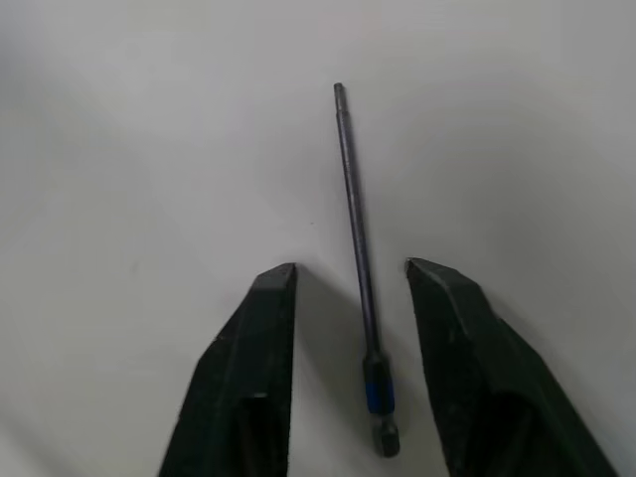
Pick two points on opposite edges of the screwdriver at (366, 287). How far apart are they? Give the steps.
Actual size ≈ 10.4 cm
Opposite edges: (342, 84), (387, 456)
Size in pixels = sqrt((387 - 342)^2 + (456 - 84)^2) = 375 px
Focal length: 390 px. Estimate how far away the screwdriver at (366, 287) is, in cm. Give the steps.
Depth = focal length * actual size / size in pixels = 390 * 10.4 / 375 = 10.8 cm
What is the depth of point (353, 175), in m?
0.110
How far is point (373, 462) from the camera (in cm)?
10.9
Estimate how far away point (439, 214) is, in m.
0.110
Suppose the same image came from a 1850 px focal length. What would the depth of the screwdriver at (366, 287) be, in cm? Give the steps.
Depth = focal length * actual size / size in pixels = 1850 * 10.4 / 375 = 51.3 cm
